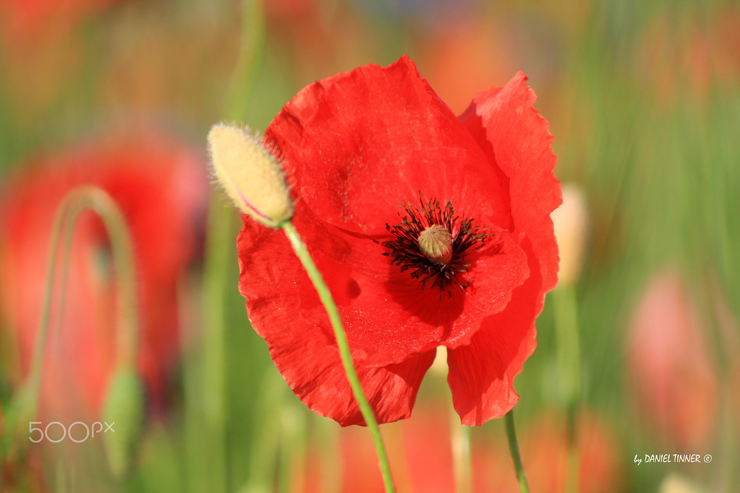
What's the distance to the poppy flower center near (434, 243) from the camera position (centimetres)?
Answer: 17.2
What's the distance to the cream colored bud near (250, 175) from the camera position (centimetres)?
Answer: 13.1
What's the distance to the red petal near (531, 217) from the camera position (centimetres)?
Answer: 14.6
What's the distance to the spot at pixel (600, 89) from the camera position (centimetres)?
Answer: 20.1
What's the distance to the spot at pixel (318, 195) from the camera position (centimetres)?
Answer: 16.7
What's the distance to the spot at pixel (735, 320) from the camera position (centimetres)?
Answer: 19.7
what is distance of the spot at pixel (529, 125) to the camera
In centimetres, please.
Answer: 14.5
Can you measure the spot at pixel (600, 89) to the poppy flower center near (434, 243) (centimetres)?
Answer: 6.2
